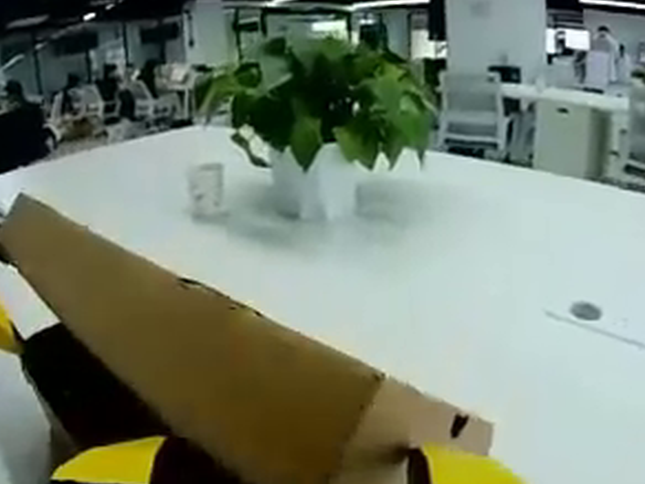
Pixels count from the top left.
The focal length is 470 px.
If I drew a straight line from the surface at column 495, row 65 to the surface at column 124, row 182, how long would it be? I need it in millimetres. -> Around 4949 millimetres.
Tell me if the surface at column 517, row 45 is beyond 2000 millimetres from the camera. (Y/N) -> Y.
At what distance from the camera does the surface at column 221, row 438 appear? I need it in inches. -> Around 4.2 inches.
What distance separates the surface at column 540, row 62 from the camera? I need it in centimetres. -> Around 481.0 centimetres.
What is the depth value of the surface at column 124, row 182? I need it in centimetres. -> Around 107.2 centimetres.
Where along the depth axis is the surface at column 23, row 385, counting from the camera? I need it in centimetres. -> Around 37.3 centimetres.
